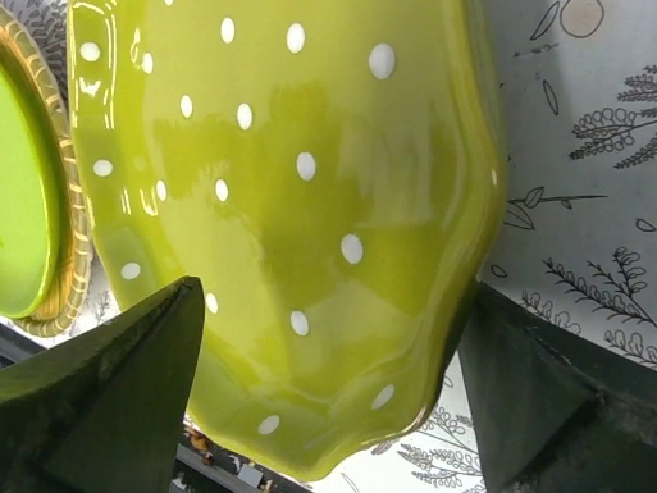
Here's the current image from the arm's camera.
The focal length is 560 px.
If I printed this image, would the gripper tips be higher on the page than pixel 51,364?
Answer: Yes.
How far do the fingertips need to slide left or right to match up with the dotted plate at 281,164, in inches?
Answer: Left 0.5 inches.
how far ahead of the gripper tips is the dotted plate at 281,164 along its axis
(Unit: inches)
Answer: 1.4 inches.
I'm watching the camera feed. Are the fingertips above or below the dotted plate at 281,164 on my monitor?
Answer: Below.
